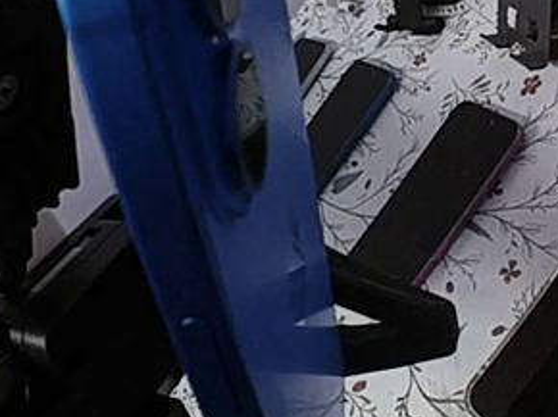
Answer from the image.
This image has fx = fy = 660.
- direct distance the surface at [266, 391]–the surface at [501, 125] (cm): 36.3
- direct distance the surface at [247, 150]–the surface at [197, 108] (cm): 1.4
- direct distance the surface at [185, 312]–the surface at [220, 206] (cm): 1.2
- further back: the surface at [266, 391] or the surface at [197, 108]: surface at [266, 391]
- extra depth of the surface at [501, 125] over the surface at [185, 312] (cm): 33.7
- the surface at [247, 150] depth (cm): 7.5
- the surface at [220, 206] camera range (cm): 6.8
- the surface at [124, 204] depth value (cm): 6.2
